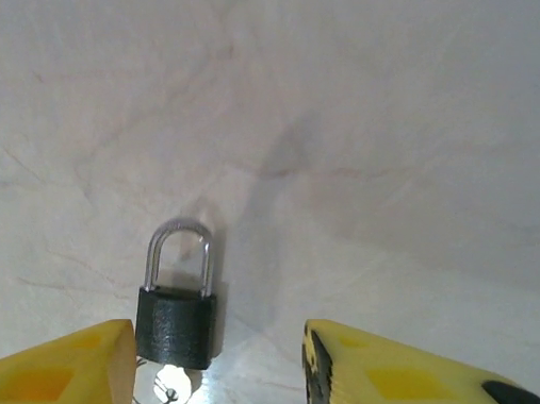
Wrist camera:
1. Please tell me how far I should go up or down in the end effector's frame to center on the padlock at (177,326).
4.9 cm down
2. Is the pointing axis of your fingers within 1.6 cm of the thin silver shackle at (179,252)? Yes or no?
no
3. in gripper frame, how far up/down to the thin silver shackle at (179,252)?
3.1 cm down
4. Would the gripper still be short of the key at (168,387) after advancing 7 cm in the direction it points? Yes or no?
no
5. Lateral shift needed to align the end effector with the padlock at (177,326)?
1.5 cm to the left
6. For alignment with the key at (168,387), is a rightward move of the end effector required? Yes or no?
no
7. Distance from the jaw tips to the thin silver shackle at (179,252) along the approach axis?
7.8 cm
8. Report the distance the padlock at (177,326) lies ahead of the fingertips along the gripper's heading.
5.4 cm
